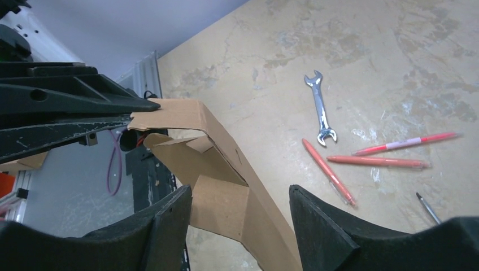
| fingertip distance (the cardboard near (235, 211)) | 2.8 cm. |
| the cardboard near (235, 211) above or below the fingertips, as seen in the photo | Below. |
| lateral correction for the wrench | Right 14.6 cm. |
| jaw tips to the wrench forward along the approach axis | 34.6 cm. |
